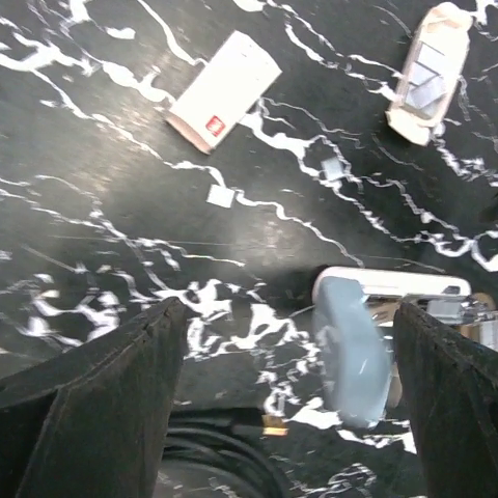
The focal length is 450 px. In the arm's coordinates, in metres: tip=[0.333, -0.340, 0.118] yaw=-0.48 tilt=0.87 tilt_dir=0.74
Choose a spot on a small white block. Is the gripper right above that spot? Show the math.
Small white block: pixel (221, 194)
Spot straight below the gripper: (218, 271)
Offset right in the picture ~ 0.001 m
Offset up in the picture ~ 0.041 m
Picture right, in the arm's axes = (cos(yaw), sin(yaw)) = (cos(-0.48), sin(-0.48)) = (0.887, -0.462)
Picture up, in the arm's axes = (-sin(yaw), cos(yaw)) = (0.462, 0.887)
Move = offset right * picture right + offset up * picture up = 0.001 * (0.887, -0.462) + 0.041 * (0.462, 0.887) = (0.020, 0.036) m
New position = tip + move = (0.333, -0.340) + (0.020, 0.036) = (0.353, -0.304) m
Length of the move = sqrt(0.020**2 + 0.036**2) = 0.041 m
Lined up (within 0.02 m)? 0.041 >= 0.02, so no
